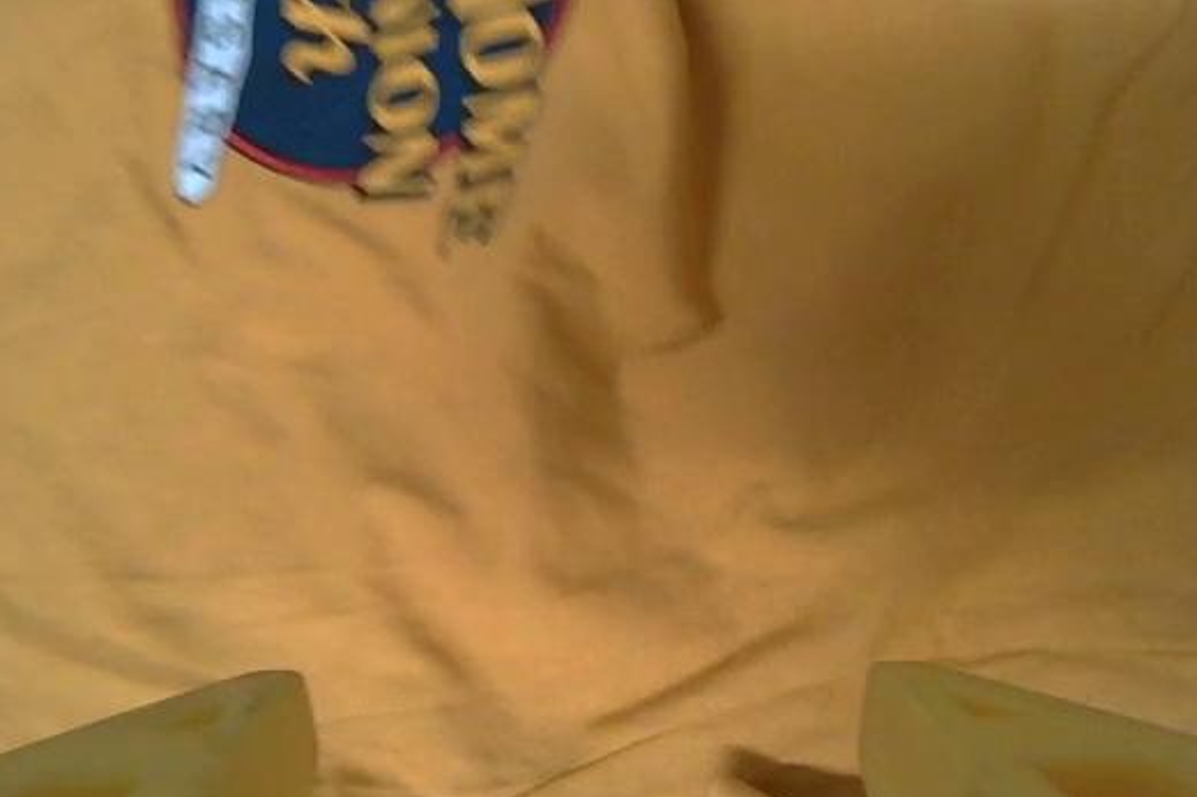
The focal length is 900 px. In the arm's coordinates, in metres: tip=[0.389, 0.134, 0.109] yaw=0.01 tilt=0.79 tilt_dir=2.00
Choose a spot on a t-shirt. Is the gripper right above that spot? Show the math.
T-shirt: at (737, 275)
Where the gripper would land: (771, 657)
Error right in the picture ≈ -0.001 m
Error up in the picture ≈ 0.081 m
Picture right, in the arm's axes = (cos(yaw), sin(yaw)) = (cos(0.01), sin(0.01)) = (1.000, 0.010)
Picture up, in the arm's axes = (-sin(yaw), cos(yaw)) = (-0.010, 1.000)
Move = error right · picture right + error up · picture up = -0.001 · (1.000, 0.010) + 0.081 · (-0.010, 1.000) = (-0.002, 0.081) m
New position = tip + move = (0.389, 0.134) + (-0.002, 0.081) = (0.387, 0.215) m
Length of the move = √((-0.002)² + 0.081²) = 0.081 m
Lined up (within 0.02 m)? 0.081 ≥ 0.02, so no
